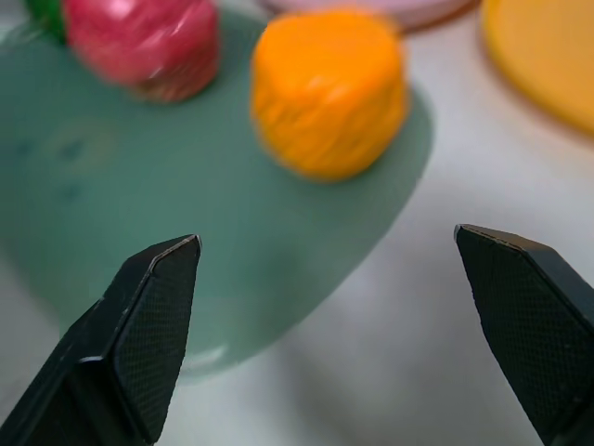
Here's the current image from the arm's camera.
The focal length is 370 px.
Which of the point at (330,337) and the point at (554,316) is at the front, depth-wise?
The point at (554,316).
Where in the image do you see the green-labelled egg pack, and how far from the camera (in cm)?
Not visible.
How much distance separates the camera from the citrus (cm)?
13.1 cm.
